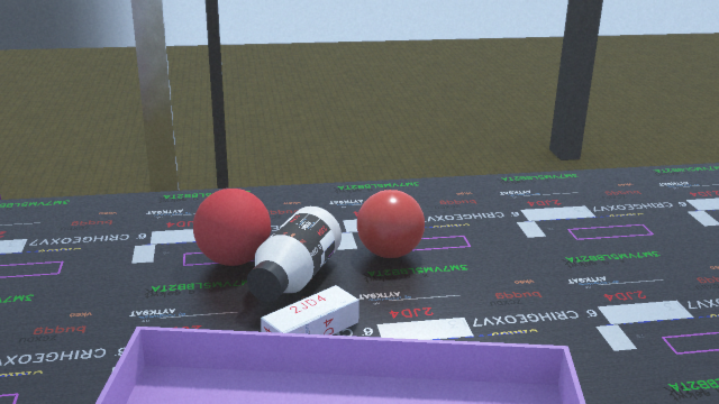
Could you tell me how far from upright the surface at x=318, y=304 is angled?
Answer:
90°
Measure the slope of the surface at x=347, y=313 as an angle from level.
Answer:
90°
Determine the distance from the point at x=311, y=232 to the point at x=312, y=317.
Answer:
3.7 in
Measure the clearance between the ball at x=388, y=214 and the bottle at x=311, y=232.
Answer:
0.6 in
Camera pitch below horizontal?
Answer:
25°
